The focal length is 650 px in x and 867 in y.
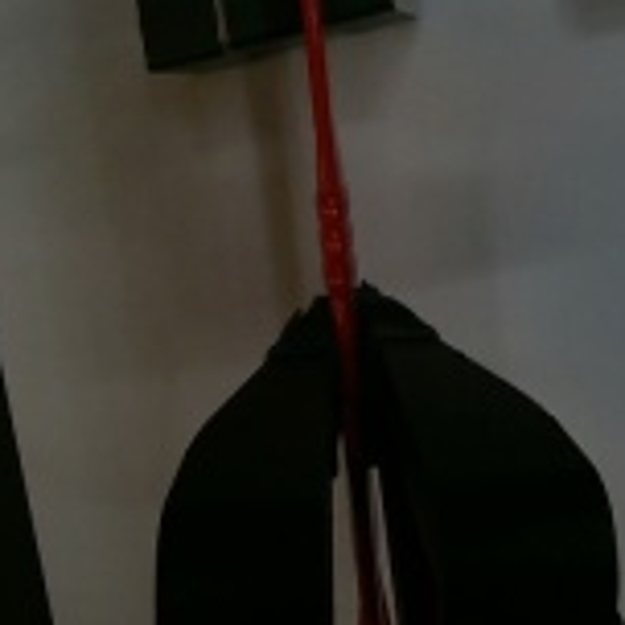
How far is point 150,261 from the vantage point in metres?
0.208

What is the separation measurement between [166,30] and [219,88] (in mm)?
36

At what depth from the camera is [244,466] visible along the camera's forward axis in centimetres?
8.1

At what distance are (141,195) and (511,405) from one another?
0.146 metres

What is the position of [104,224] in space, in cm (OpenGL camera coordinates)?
(-6.7, 2.2, -20.8)

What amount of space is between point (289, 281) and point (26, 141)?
9.3 cm

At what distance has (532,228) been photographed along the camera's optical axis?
187 mm

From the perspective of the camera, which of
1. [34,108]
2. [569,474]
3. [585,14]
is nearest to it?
[569,474]

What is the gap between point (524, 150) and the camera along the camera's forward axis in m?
0.183

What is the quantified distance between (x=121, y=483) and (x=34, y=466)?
0.032 metres

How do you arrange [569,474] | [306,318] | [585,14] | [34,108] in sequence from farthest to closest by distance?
[34,108] → [585,14] → [306,318] → [569,474]

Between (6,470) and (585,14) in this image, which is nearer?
(585,14)

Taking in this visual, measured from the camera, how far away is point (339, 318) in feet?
0.390

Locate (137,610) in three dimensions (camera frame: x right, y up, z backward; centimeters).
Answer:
(-6.2, -7.9, -23.4)

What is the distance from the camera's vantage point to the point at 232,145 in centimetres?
19.6

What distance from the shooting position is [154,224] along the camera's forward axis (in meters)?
0.205

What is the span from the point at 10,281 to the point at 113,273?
0.037 meters

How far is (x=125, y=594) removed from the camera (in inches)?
9.19

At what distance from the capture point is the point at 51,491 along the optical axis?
0.757 ft

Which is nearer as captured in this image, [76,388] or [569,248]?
[569,248]

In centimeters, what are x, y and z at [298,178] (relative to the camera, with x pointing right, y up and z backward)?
(-0.4, 3.1, -19.5)

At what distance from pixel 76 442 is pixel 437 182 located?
0.139 m

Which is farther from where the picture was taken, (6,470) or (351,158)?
(6,470)
